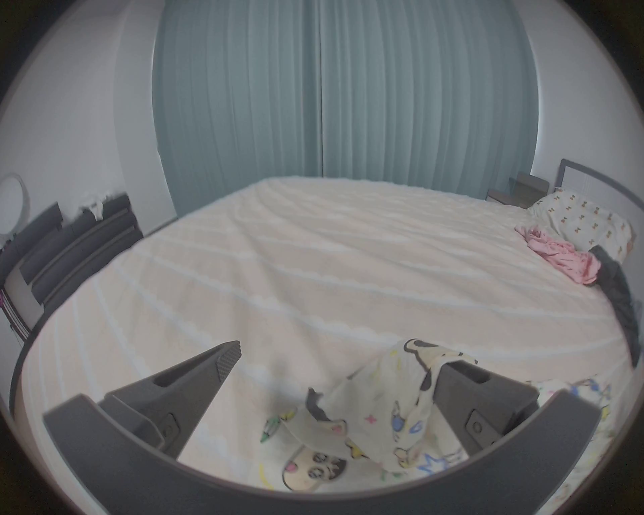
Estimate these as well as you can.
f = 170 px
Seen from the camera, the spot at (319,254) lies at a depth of 0.297 m.
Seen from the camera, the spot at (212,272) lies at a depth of 0.261 m.
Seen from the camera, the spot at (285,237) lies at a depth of 0.353 m.
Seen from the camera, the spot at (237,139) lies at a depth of 1.092 m.
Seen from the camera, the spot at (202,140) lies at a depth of 1.122 m.
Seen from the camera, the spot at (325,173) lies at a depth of 1.140 m.
